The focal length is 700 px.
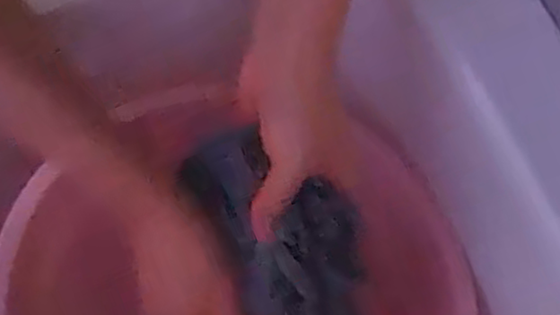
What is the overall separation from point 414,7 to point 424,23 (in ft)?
0.043

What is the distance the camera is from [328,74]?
0.397 meters

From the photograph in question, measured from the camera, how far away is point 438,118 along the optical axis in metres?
0.489

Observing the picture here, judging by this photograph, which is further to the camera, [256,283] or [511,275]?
[511,275]

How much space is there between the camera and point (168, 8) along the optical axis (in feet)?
1.803

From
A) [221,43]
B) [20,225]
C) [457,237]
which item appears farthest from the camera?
[221,43]

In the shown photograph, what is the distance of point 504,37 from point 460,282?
16.8 cm

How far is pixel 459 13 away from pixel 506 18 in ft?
0.097

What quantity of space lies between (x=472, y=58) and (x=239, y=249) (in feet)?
0.627

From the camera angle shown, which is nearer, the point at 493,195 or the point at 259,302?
the point at 259,302

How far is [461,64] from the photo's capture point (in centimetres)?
46.0

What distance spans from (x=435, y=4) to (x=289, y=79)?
0.131 m

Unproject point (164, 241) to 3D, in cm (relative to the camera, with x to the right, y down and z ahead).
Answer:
(-6.8, 5.0, 41.0)

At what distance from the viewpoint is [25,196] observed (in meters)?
0.457

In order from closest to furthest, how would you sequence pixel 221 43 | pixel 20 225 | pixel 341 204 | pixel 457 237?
1. pixel 341 204
2. pixel 20 225
3. pixel 457 237
4. pixel 221 43

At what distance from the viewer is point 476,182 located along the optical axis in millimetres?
474

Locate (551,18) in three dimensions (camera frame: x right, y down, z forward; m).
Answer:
(0.169, -0.087, 0.456)

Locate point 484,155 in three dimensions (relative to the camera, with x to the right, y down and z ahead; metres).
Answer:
(0.131, -0.001, 0.464)

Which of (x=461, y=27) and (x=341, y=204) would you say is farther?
(x=461, y=27)

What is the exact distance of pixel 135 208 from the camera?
0.402 meters

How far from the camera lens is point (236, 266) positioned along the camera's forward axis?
416 mm

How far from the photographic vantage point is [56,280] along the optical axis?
0.499m

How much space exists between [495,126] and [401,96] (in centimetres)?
8.2
